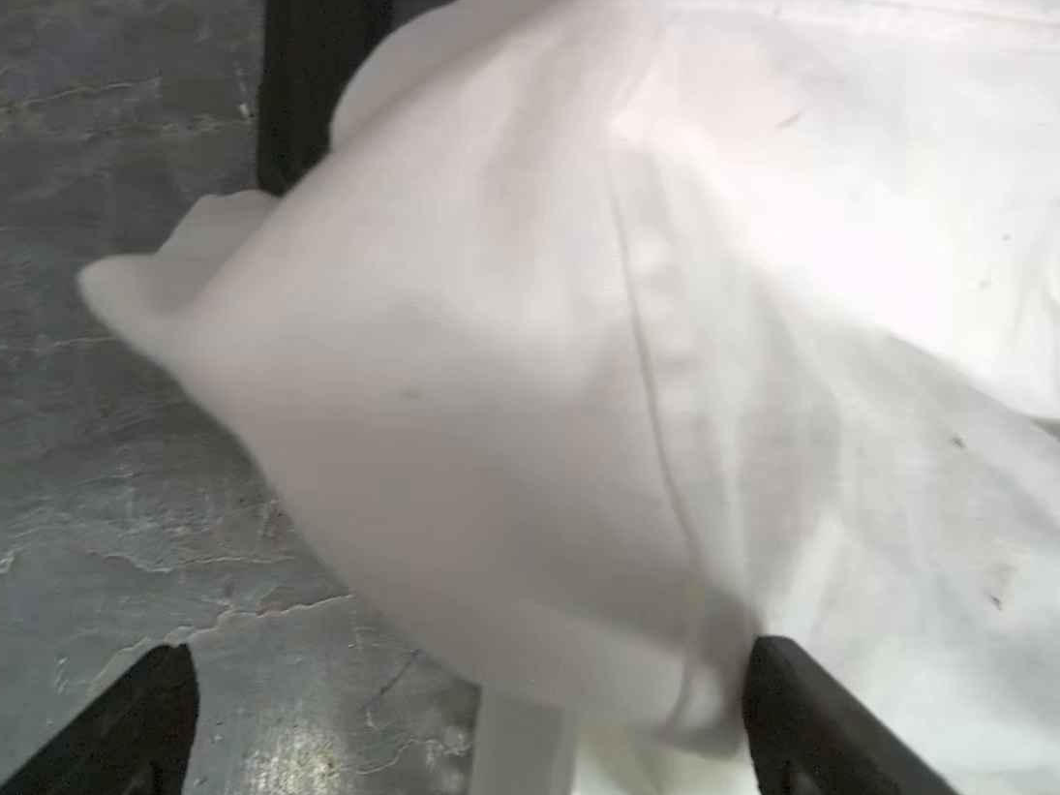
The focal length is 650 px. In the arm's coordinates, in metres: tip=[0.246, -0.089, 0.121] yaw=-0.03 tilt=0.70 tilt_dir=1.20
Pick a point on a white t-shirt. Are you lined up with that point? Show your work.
White t-shirt: at (651, 321)
Spot straight below the gripper: (372, 562)
Error right in the image ≈ 0.024 m
Error up in the image ≈ 0.050 m
Image right, in the arm's axes = (cos(yaw), sin(yaw)) = (cos(-0.03), sin(-0.03)) = (1.000, -0.030)
Image up, in the arm's axes = (-sin(yaw), cos(yaw)) = (0.030, 1.000)
Move = error right × image right + error up × image up = 0.024 × (1.000, -0.030) + 0.050 × (0.030, 1.000) = (0.026, 0.049) m
Target = tip + move = (0.246, -0.089) + (0.026, 0.049) = (0.272, -0.040) m
Length of the move = √(0.026² + 0.049²) = 0.055 m
Lined up (within 0.02 m)? 0.055 ≥ 0.02, so no
